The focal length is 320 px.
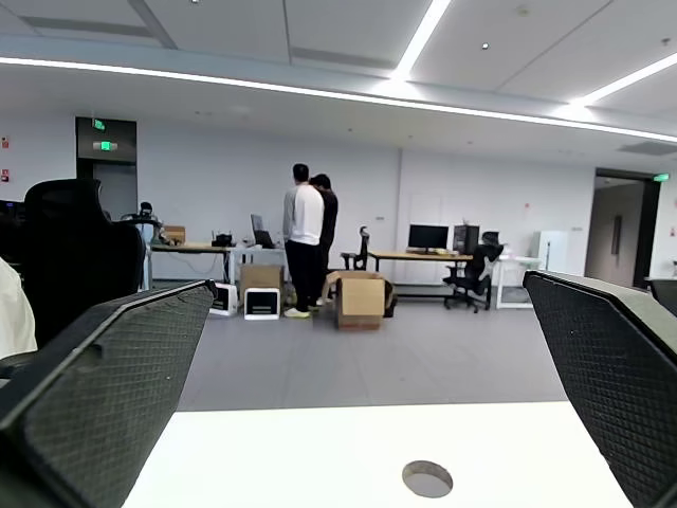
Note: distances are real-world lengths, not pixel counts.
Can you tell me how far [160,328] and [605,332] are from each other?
0.096 meters

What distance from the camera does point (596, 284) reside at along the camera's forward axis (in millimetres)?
75

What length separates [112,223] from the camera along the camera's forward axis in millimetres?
1033

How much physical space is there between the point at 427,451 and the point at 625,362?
0.384m

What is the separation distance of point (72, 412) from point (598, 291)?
0.320 feet

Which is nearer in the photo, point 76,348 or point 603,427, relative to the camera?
point 76,348

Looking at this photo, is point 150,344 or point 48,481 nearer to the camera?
point 48,481

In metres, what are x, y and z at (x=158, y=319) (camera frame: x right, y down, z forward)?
(-0.042, 0.011, 0.071)

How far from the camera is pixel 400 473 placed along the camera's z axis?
35.5cm

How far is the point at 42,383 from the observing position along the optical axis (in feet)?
0.137

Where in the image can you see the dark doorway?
(107, 184)

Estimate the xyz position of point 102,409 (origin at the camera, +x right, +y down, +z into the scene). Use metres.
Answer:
(-0.040, 0.022, 0.052)

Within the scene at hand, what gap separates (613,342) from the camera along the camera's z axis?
65mm

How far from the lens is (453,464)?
37.1 centimetres

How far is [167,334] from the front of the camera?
7.4cm

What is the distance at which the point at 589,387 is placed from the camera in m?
0.072
